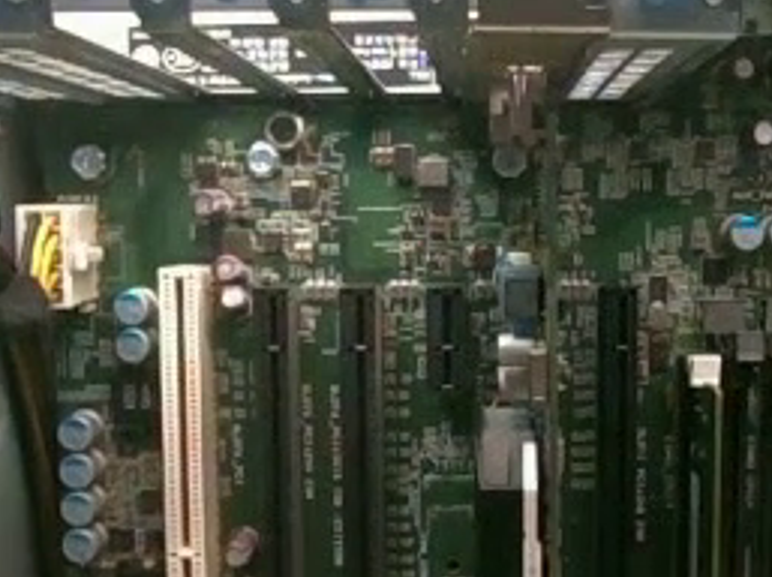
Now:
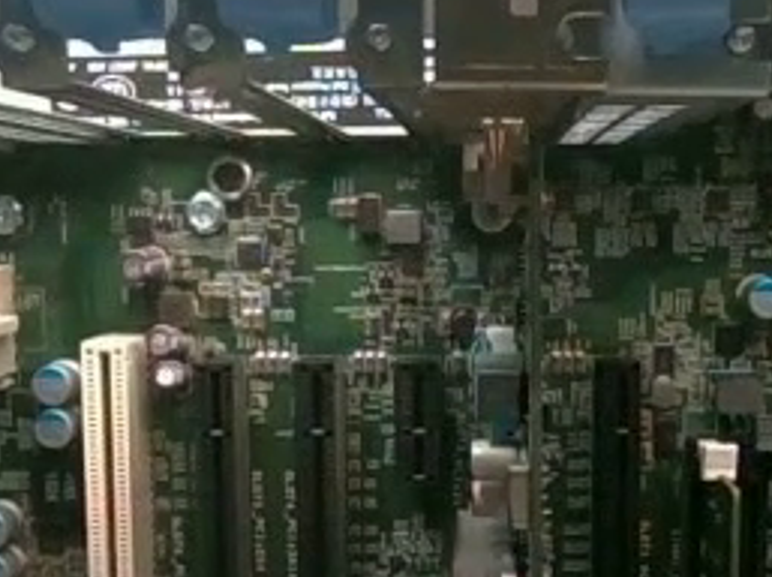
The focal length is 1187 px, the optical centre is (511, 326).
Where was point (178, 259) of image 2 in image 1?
[239, 201]
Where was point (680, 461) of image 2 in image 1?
[672, 375]
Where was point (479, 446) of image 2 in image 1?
[504, 340]
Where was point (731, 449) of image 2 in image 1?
[715, 360]
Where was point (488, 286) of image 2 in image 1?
[506, 224]
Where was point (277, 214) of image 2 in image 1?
[325, 162]
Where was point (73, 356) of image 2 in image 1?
[149, 283]
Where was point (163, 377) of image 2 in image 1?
[228, 299]
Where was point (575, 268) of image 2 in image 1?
[581, 209]
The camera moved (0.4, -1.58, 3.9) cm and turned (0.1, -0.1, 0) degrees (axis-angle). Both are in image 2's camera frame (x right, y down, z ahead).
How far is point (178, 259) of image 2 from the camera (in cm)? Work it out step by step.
Match in image 1: (239, 201)
Lens distortion: small
With the camera's turn undone = (239, 201) rotated by (-0.1, 0.1, 0) degrees = (241, 203)
Disparity in x = 241 - 178 = 63 px
Pixels from centre = 241 - 511 = -270 px
Depth = (focal length * move right - pixels from centre * move ahead) / disparity = (1187 * 0.4 - (-270) * 3.9) / 63 = (474.8 - (-1053)) / 63 = 1527.8 / 63 = 24.3 cm
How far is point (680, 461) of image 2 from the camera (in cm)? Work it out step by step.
Match in image 1: (672, 375)
Lens distortion: small
With the camera's turn undone = (672, 375) rotated by (-0.1, 0.1, 0) degrees = (674, 377)
Disparity in y = 377 - 461 = -84 px
Pixels from centre = 377 - 326 = 51 px
Depth = (focal length * move down - pixels from centre * move ahead) / disparity = (1187 * (-1.58) - 51 * 3.9) / (-84) = (-1875.46 - 198.9) / (-84) = -2074.36 / (-84) = 24.7 cm
